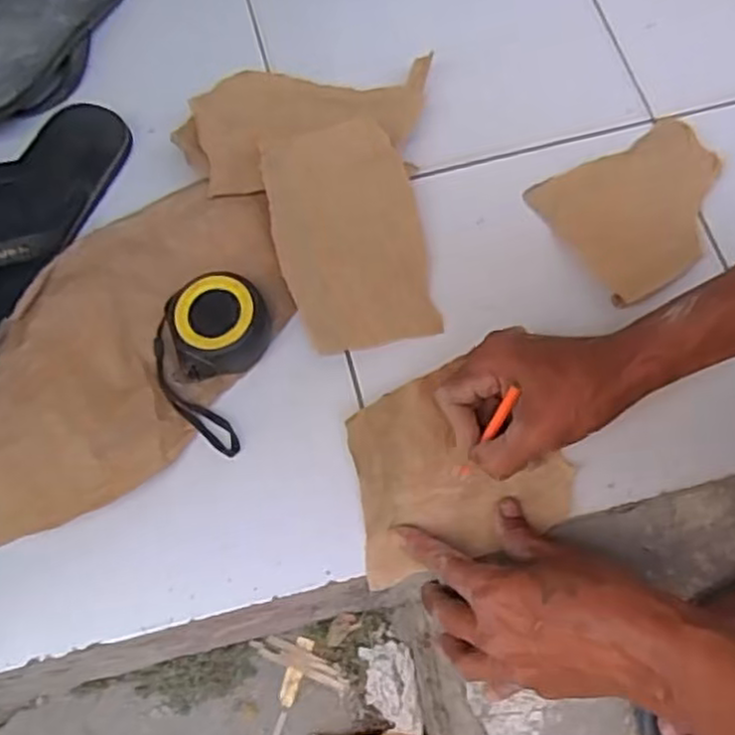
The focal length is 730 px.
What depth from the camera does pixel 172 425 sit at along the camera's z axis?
523 millimetres

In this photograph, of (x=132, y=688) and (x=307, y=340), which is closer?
(x=307, y=340)

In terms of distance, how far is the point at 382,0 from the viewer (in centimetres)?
72.1

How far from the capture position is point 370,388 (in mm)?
545

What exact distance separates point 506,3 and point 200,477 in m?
0.54

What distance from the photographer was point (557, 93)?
25.61 inches

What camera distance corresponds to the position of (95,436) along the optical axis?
502mm

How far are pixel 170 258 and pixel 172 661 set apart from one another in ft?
1.14

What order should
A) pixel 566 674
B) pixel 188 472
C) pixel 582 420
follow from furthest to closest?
1. pixel 188 472
2. pixel 582 420
3. pixel 566 674

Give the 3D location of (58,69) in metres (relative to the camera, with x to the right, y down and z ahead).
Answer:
(-0.260, -0.249, 0.625)

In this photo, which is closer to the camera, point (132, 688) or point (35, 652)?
point (35, 652)

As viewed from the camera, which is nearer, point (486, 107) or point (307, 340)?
point (307, 340)

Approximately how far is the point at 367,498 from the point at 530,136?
0.34 meters

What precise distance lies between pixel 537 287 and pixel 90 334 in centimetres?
34.0

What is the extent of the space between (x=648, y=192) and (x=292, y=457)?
0.35m

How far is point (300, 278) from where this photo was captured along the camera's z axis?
1.801 ft

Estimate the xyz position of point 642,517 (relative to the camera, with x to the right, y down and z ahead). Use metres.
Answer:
(0.190, 0.105, 0.506)

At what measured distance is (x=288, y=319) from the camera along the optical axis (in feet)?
1.86

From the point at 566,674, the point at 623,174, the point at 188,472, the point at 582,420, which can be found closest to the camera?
the point at 566,674

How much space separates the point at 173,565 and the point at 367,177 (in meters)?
0.33

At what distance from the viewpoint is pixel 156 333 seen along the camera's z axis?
548 mm

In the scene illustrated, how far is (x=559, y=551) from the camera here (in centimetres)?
45.4

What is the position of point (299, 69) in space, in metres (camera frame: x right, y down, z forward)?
(-0.065, -0.283, 0.712)
